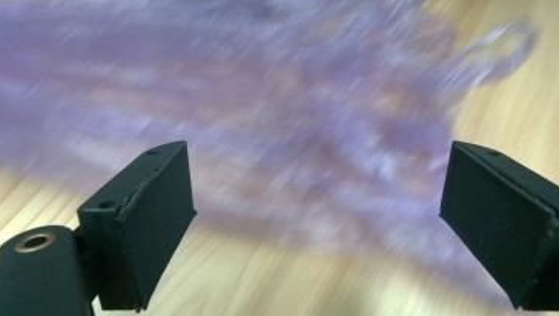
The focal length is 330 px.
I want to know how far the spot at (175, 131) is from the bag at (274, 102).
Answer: 2.2 inches
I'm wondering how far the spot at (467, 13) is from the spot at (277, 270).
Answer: 9.5 inches
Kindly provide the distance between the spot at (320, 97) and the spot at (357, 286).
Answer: 4.1 inches
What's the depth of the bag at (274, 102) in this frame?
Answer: 7.5 inches
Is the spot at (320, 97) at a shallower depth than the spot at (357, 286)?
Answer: no
